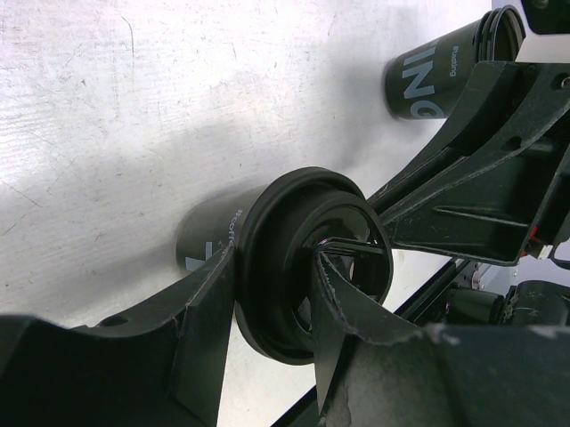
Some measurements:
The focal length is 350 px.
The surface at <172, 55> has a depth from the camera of 208 mm.
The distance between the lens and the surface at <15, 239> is 165 mm.
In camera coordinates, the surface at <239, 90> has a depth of 240 mm.
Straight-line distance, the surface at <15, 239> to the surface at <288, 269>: 133 mm.
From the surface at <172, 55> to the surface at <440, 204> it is 176 mm.
